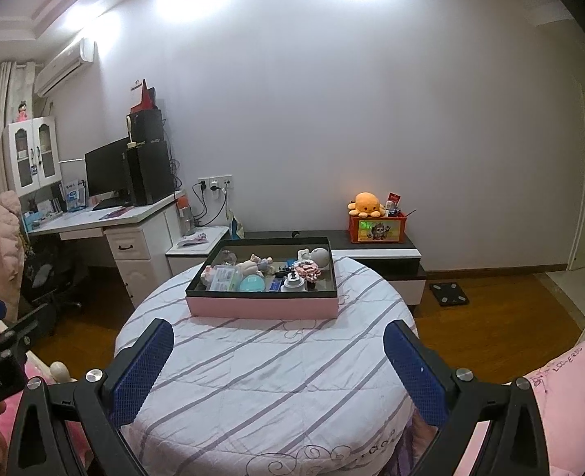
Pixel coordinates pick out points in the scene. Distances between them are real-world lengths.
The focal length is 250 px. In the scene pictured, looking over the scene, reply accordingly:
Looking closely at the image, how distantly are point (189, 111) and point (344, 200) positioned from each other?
1149mm

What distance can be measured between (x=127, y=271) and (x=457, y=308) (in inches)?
81.71

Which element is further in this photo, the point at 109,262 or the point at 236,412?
the point at 109,262

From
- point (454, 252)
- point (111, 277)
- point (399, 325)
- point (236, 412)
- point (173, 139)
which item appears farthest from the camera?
point (111, 277)

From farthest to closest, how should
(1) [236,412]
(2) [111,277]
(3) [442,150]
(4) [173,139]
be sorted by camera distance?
1. (2) [111,277]
2. (4) [173,139]
3. (3) [442,150]
4. (1) [236,412]

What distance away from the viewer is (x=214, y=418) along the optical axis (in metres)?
0.247

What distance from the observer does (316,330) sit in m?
0.400

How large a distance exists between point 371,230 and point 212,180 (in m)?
1.035

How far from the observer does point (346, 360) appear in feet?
1.094

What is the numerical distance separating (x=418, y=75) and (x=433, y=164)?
1.915ft

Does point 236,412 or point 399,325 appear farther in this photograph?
point 236,412

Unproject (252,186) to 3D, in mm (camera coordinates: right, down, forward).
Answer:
(-251, -325, 1552)

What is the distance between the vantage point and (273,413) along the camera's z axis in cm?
25.7

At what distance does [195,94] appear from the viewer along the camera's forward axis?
1.328m

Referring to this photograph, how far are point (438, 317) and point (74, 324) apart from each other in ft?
8.400

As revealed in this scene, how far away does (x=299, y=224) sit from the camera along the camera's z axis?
5.330ft

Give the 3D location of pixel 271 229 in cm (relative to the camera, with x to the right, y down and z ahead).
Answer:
(-13.9, -5.9, 165.0)

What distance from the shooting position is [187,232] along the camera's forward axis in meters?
1.563

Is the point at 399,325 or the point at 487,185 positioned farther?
the point at 487,185

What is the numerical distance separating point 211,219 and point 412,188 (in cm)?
135.1

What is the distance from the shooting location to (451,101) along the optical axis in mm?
1205

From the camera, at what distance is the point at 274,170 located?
1503mm

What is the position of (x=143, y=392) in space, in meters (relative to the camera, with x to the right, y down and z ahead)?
(-0.055, 0.058, 0.069)
